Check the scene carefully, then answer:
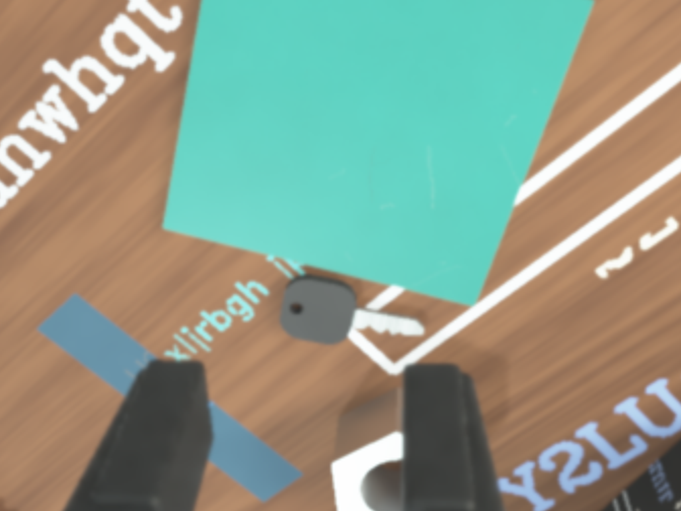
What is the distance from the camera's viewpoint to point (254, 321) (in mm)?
240

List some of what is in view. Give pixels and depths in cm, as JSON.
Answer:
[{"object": "key", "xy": [333, 311], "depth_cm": 23.3}, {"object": "nut", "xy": [363, 449], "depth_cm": 23.5}, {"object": "tile", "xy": [363, 100], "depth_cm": 20.1}]

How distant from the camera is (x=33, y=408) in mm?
264

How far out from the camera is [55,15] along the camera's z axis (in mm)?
199

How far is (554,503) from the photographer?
26.8 centimetres

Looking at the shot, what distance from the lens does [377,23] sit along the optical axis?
0.191m

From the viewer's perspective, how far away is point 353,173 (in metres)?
0.212

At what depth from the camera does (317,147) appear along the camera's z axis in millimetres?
209
